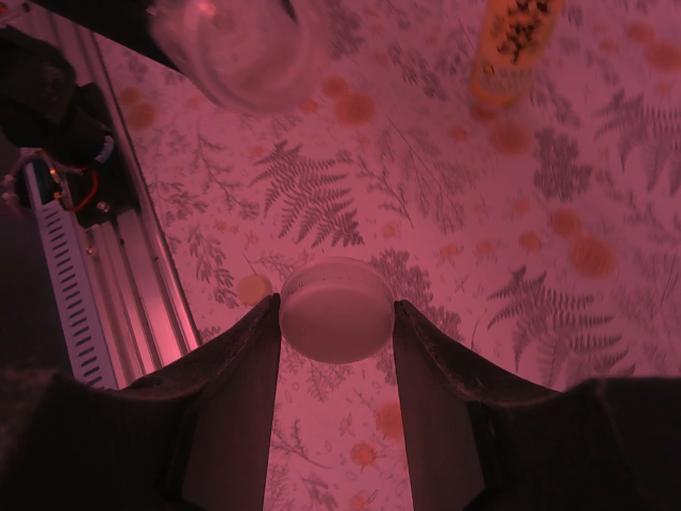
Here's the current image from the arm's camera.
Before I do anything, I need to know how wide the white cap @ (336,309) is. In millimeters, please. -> About 37 mm
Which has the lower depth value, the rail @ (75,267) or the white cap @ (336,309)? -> The white cap
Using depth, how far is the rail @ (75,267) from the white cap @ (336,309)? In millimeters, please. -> About 439 mm
